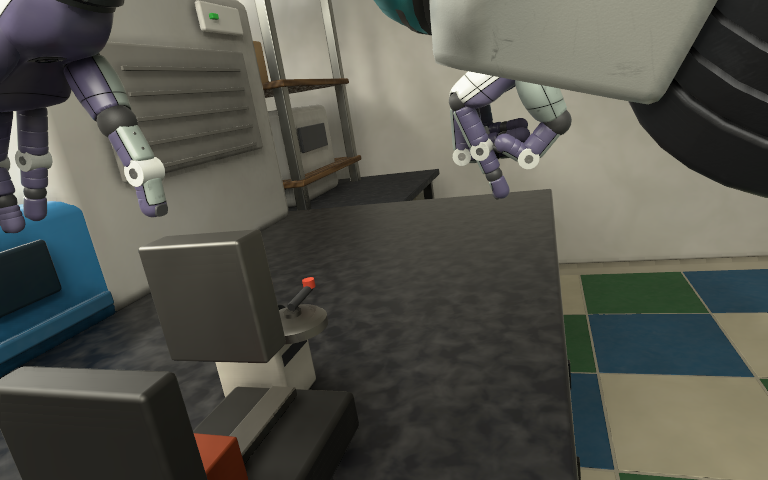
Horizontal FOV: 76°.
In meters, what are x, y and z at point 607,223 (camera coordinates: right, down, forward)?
(1.520, -0.112, 3.327)

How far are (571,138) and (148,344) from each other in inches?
114.55

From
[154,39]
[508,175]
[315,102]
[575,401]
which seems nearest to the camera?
[154,39]

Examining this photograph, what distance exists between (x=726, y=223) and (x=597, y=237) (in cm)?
76.0

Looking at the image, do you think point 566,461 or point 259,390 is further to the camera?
point 259,390

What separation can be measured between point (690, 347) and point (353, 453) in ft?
7.220

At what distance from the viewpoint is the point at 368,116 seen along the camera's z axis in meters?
3.585

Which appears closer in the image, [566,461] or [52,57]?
[52,57]

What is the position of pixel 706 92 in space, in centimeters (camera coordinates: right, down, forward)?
(9.1, -4.2, 13.8)

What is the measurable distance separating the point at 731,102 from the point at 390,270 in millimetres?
1209

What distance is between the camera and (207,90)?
5.500 feet

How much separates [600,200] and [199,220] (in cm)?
265.0

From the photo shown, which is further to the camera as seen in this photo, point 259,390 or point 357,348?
point 357,348

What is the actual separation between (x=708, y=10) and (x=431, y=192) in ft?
10.255

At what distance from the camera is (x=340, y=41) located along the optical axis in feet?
11.409

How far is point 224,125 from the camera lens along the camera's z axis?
1787 millimetres

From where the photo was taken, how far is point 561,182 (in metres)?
3.332

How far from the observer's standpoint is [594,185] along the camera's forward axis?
10.750 ft

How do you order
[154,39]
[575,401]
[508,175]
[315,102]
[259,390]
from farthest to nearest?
1. [315,102]
2. [508,175]
3. [575,401]
4. [154,39]
5. [259,390]

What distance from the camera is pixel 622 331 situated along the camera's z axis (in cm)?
250.7

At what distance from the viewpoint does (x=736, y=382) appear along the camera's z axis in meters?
1.995

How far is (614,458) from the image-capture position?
5.620 ft

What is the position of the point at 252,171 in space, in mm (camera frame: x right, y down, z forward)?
(-536, -279, 1996)
